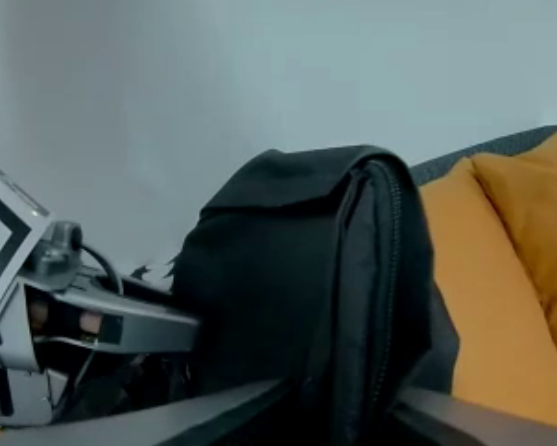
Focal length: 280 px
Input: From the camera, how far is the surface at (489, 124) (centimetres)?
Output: roughly 25.5 centimetres
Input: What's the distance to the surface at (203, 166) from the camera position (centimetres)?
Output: roughly 30.0 centimetres
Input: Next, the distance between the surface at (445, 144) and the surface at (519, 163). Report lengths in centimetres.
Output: roughly 12.3 centimetres
